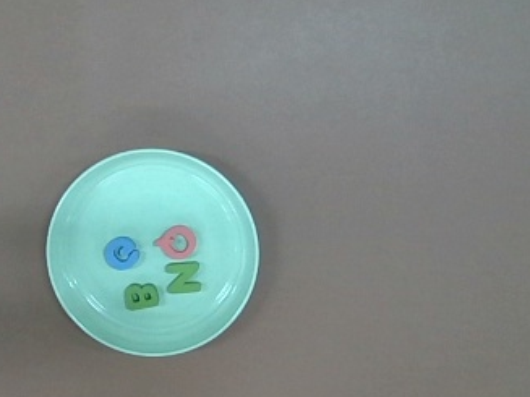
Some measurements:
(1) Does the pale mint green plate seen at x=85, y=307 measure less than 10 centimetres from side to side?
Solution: no
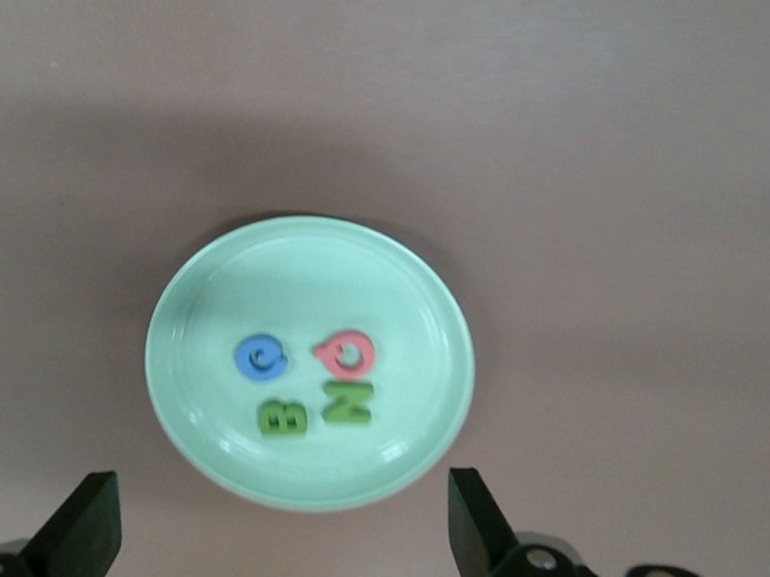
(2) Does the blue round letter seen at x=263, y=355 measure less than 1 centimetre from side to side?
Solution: no
